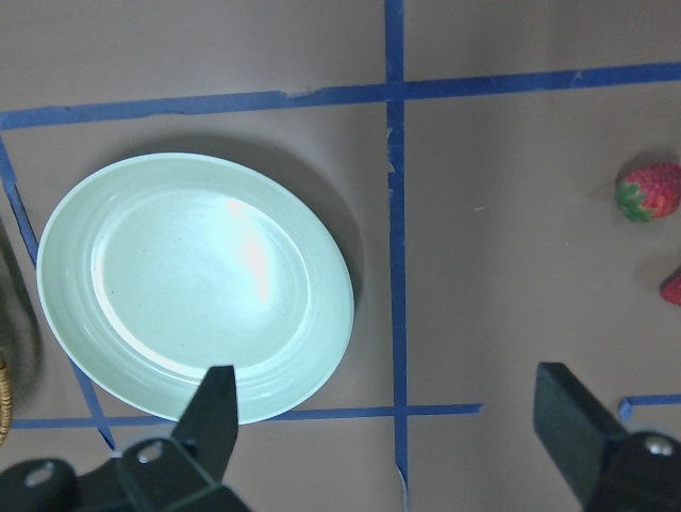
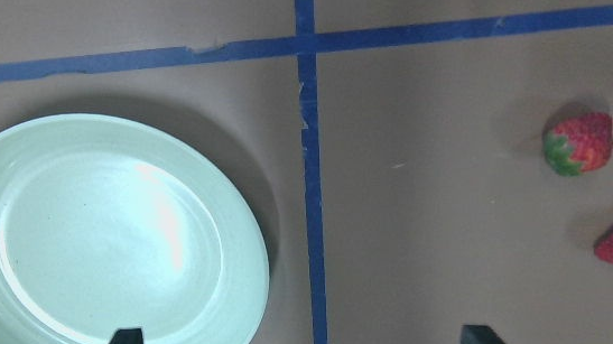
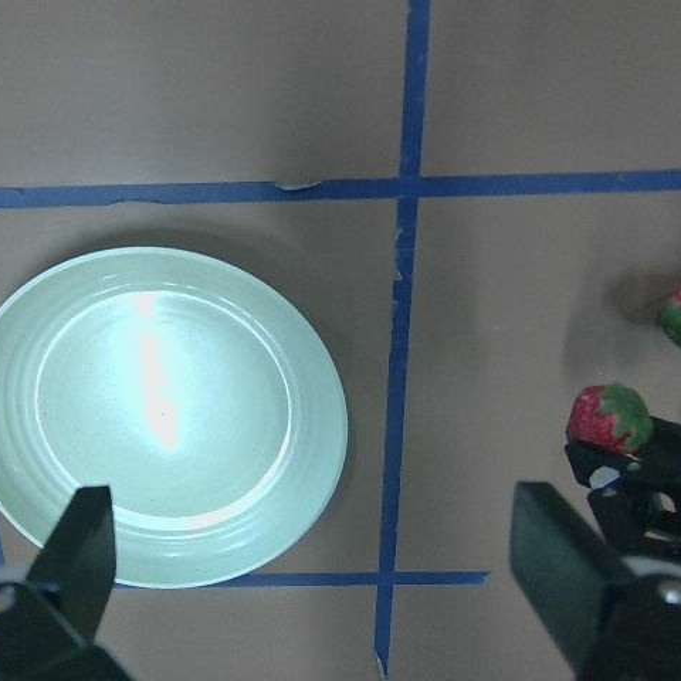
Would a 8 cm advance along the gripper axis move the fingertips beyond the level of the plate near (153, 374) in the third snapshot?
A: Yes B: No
B
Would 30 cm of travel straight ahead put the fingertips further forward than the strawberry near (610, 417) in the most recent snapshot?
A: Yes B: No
A
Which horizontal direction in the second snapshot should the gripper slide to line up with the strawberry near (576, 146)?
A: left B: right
B
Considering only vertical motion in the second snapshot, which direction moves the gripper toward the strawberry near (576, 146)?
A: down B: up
B
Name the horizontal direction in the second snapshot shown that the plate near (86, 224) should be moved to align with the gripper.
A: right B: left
A
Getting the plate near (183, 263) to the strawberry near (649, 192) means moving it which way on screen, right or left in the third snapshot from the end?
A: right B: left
A
